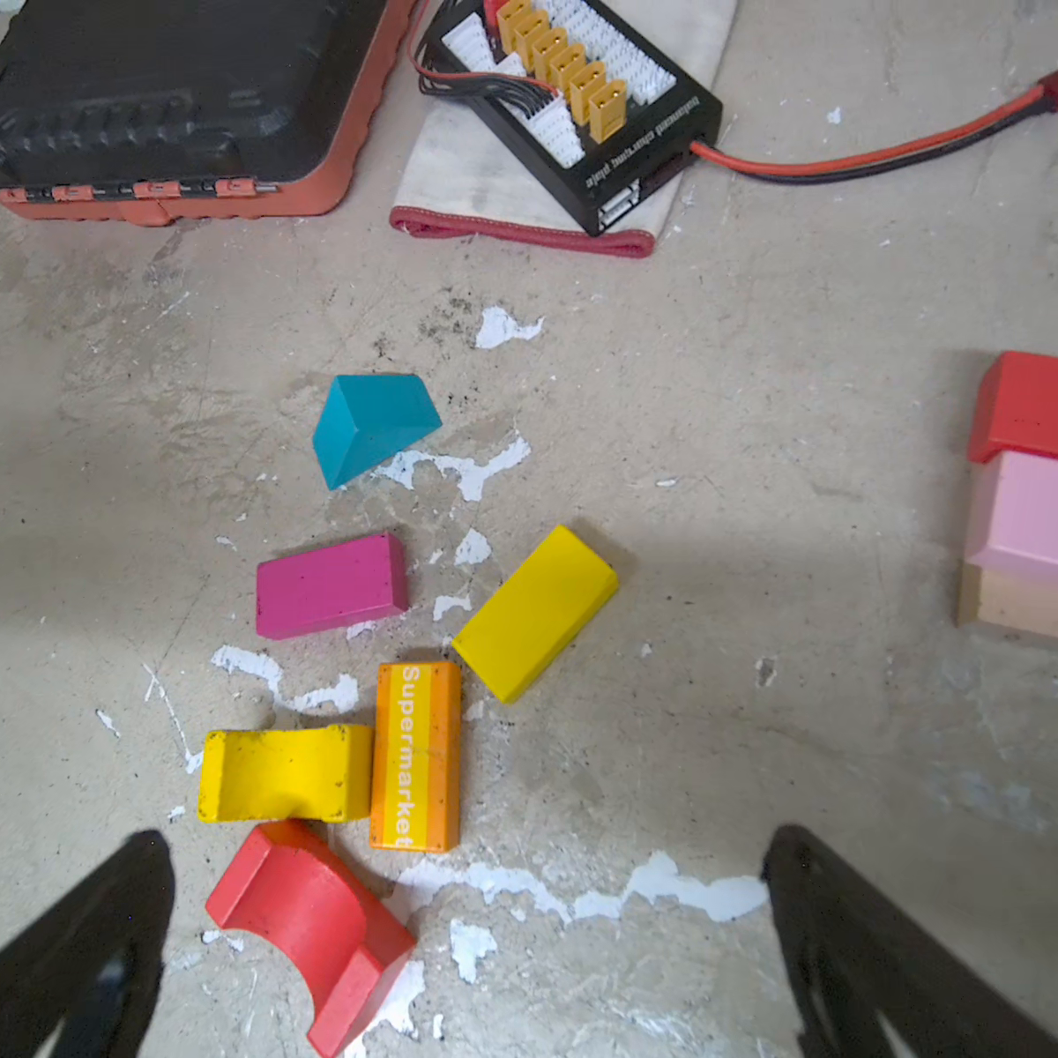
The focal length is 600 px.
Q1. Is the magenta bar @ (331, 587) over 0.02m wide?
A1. Yes.

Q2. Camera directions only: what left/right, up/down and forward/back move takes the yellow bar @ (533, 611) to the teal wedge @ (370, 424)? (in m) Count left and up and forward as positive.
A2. 0.063, 0.067, 0.034

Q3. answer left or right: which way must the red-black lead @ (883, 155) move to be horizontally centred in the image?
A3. left

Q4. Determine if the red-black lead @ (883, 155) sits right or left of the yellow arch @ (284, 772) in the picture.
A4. right

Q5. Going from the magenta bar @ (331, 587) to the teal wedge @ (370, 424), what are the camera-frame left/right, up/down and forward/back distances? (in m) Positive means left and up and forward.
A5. -0.014, 0.062, 0.008

